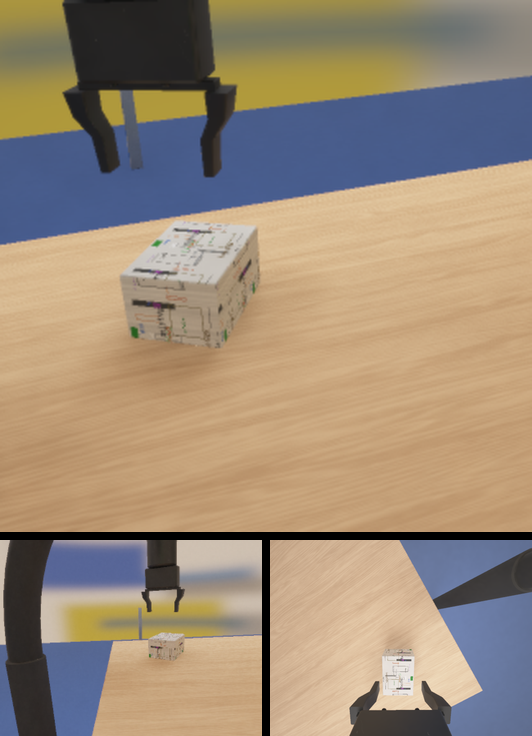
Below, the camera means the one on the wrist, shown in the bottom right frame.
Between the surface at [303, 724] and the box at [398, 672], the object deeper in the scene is the surface at [303, 724].
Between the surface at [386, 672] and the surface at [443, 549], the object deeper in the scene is the surface at [443, 549].
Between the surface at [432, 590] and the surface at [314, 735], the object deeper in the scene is the surface at [432, 590].
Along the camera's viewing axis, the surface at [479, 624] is 1194 mm out.
